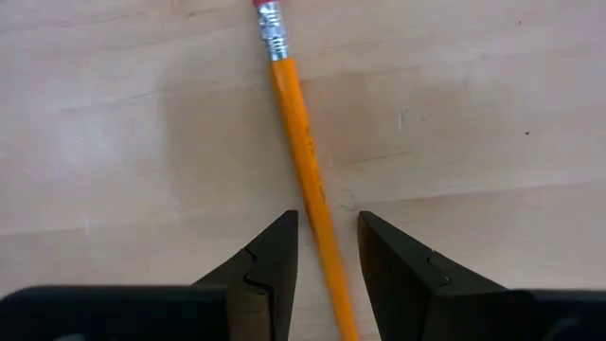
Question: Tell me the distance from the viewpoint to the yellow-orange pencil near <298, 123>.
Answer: 3.8 in

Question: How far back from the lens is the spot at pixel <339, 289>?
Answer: 4.7 in

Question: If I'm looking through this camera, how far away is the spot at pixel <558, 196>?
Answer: 4.2 in

